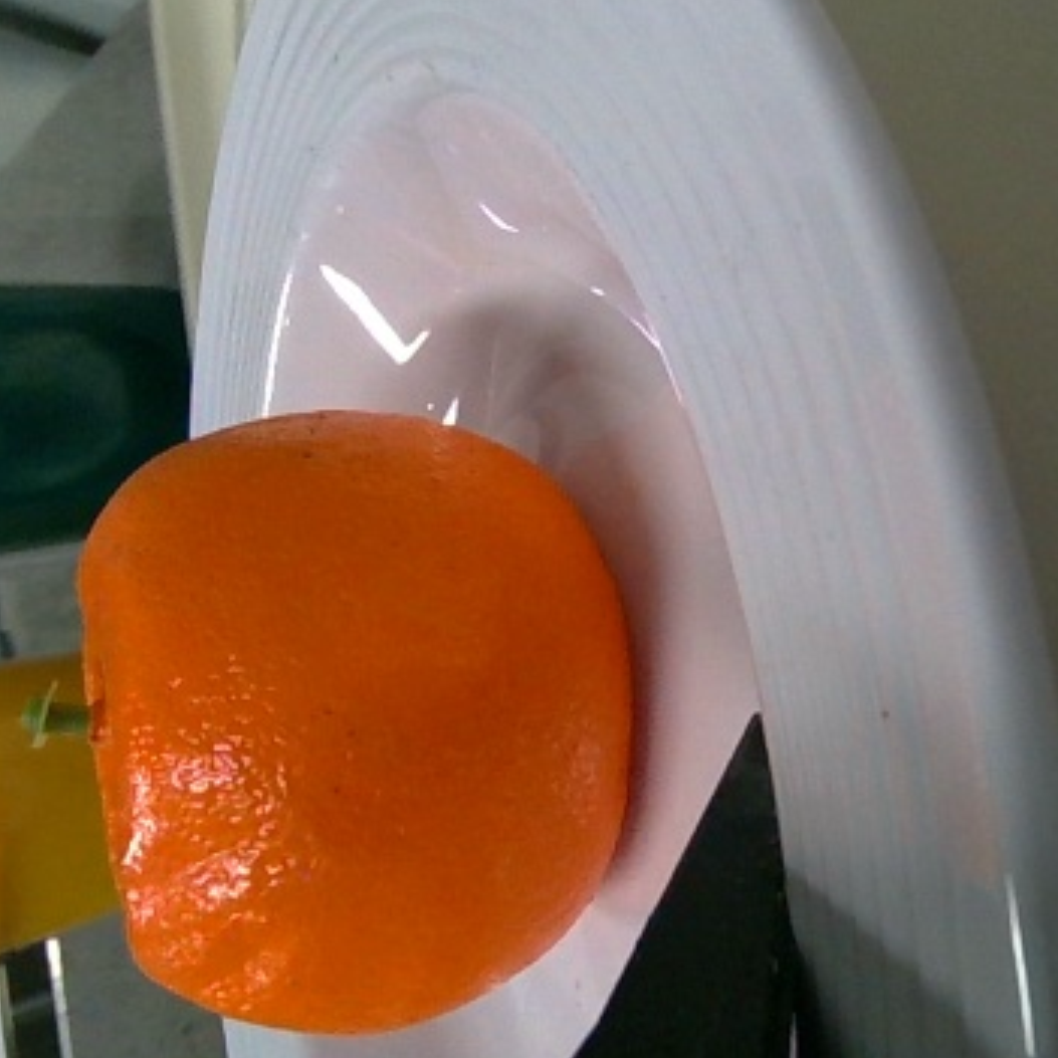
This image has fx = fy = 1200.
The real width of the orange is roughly 2.3 inches.
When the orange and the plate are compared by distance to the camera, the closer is the plate.
